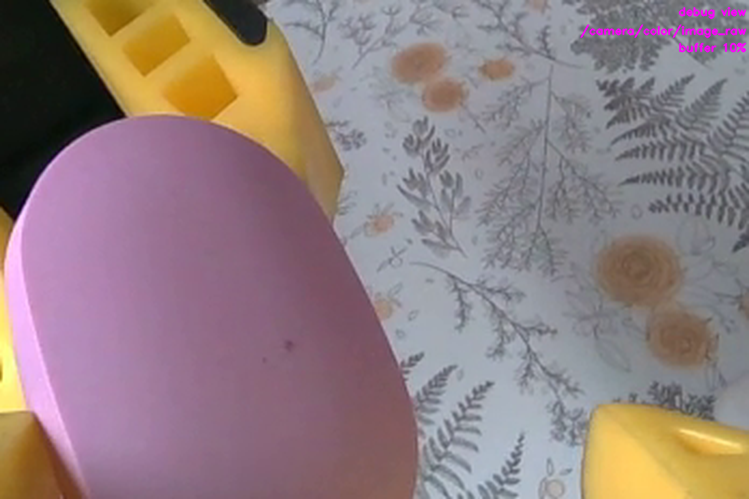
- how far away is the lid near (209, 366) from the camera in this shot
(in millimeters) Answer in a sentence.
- Its depth is about 93 millimetres.
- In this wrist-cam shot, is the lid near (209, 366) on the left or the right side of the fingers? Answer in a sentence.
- Pretty sure it's left.
